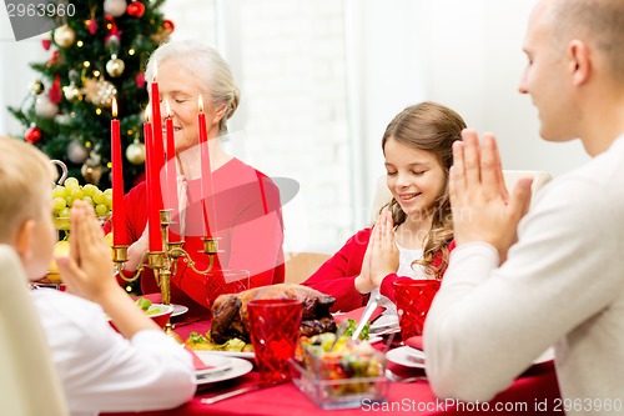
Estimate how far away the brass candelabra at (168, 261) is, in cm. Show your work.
Edges: (118, 263), (215, 262)
Actual size ≈ 17.8 cm
Size in the image = √((215 − 118)² + (263 − 262)²) = 97 px
Focal length ≈ 1370 px
Depth = focal length × actual size ÷ size in the image = 1370 × 17.8 ÷ 97 = 251.4 cm
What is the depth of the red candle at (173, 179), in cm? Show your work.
Edges: (168, 101), (177, 242)
Actual size ≈ 25.9 cm
Size in the image = √((177 − 168)² + (242 − 101)²) = 141 px
Depth = focal length × actual size ÷ size in the image = 1370 × 25.9 ÷ 141 = 251.7 cm
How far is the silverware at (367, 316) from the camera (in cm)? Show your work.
Edges: (379, 293), (352, 340)
Actual size ≈ 9.9 cm
Size in the image = √((379 − 352)² + (340 − 293)²) = 54 px
Depth = focal length × actual size ÷ size in the image = 1370 × 9.9 ÷ 54 = 251.2 cm
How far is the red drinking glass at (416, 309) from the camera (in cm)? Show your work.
Edges: (405, 277), (405, 341)
Actual size ≈ 11.4 cm
Size in the image = 341 − 277 = 64 px
Depth = focal length × actual size ÷ size in the image = 1370 × 11.4 ÷ 64 = 244.0 cm
